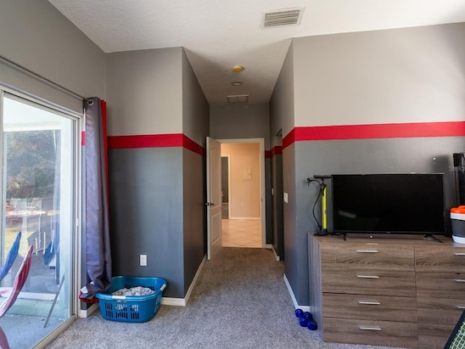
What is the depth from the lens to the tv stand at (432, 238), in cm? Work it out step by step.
Edge pixels: (423, 237), (443, 242)
Actual size across the view ≈ 17.8 cm
Apparent size = √((443 - 423)² + (242 - 237)²) = 21 px
Focal length ≈ 230 px
Depth = focal length × actual size / apparent size = 230 × 17.8 / 21 = 195.0 cm
